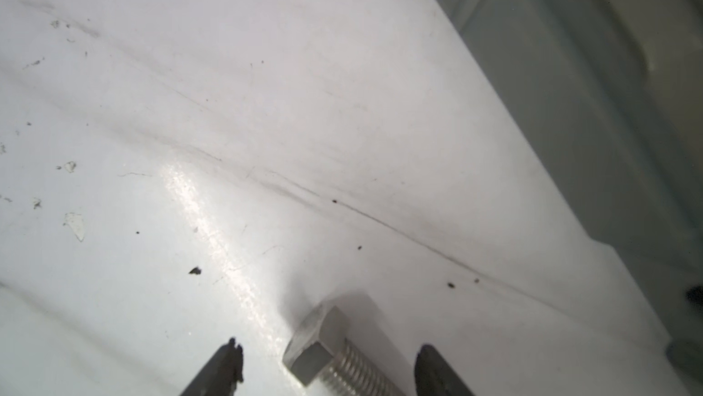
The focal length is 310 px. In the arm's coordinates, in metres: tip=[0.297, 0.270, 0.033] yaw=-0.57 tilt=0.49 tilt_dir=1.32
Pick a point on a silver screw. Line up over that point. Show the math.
Silver screw: at (352, 379)
Where the gripper would land: (320, 362)
Gap right in the picture ≈ 0.009 m
Gap up in the picture ≈ -0.006 m
Picture right, in the arm's axes = (cos(yaw), sin(yaw)) = (cos(-0.57), sin(-0.57)) = (0.842, -0.540)
Picture up, in the arm's axes = (-sin(yaw), cos(yaw)) = (0.540, 0.842)
Move = gap right * picture right + gap up * picture up = 0.009 * (0.842, -0.540) + (-0.006) * (0.540, 0.842) = (0.004, -0.010) m
Goal = tip + move = (0.297, 0.270) + (0.004, -0.010) = (0.301, 0.260) m
Length of the move = sqrt(0.004^2 + (-0.010)^2) = 0.011 m
Lined up before moving (within 0.02 m)? 0.011 < 0.02, so yes
